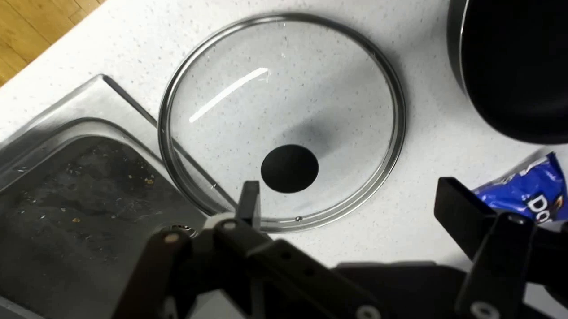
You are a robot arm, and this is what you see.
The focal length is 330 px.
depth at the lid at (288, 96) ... 35.7cm
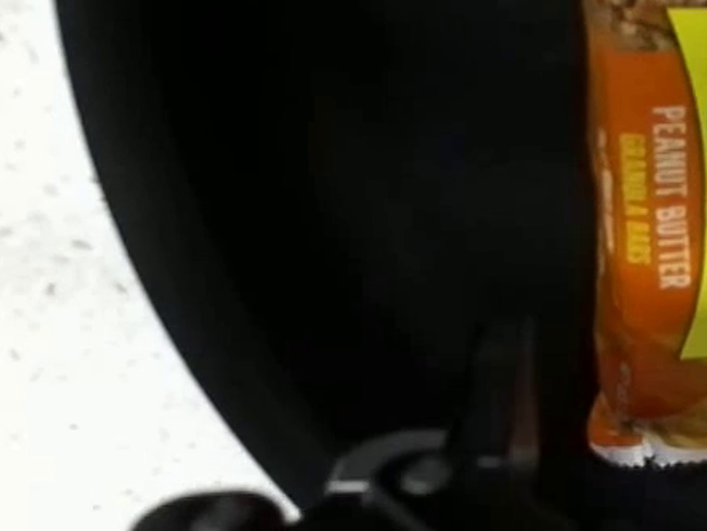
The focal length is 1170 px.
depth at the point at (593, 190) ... 21.3cm
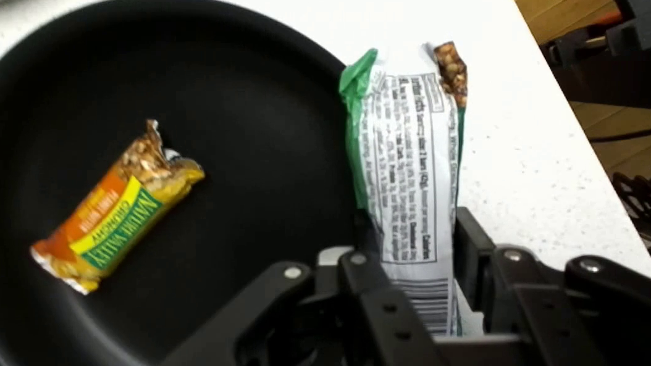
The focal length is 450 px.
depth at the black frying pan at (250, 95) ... 27.4cm
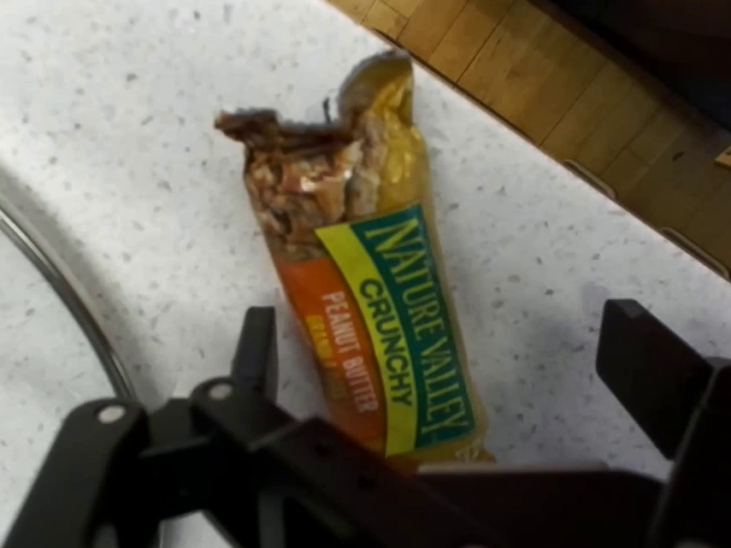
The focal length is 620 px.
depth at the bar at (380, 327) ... 14.7cm
